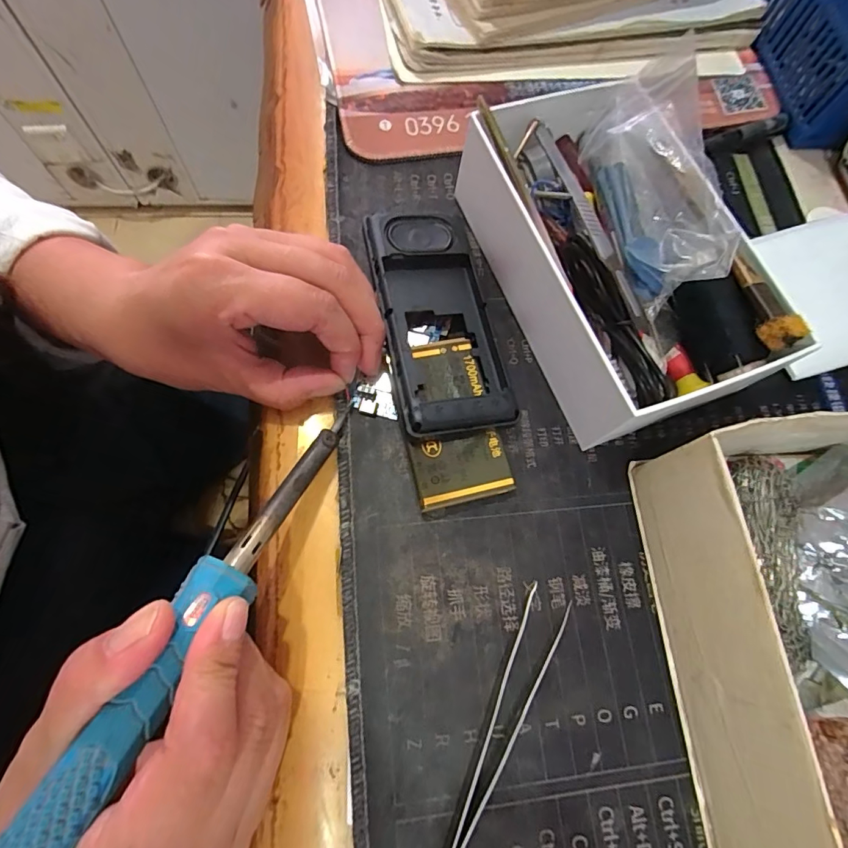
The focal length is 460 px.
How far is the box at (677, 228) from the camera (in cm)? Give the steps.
Endpoints: (551, 94), (692, 408)
True size ≈ 16.8 cm
Apparent size = √((692 - 551)² + (408 - 94)²) = 344 px
Depth = focal length × true size / apparent size = 460 × 16.8 / 344 = 22.5 cm
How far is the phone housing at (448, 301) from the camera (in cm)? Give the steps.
Endpoints: (420, 214), (461, 433)
True size ≈ 11.1 cm
Apparent size = √((461 - 420)² + (433 - 214)²) = 223 px
Depth = focal length × true size / apparent size = 460 × 11.1 / 223 = 22.9 cm
